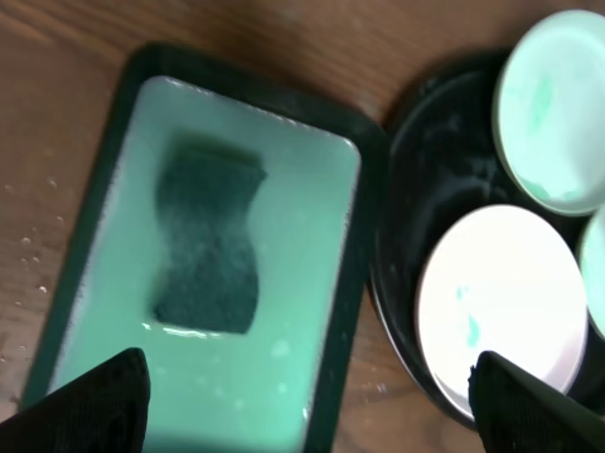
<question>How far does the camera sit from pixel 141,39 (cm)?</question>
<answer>28.9 cm</answer>
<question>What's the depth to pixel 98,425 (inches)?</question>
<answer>3.0 in</answer>
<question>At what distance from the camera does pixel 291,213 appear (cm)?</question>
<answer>30.8 cm</answer>
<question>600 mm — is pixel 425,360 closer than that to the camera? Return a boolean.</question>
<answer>true</answer>
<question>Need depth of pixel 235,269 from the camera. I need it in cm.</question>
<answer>29.1 cm</answer>
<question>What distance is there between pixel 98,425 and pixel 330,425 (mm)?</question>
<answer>253 mm</answer>
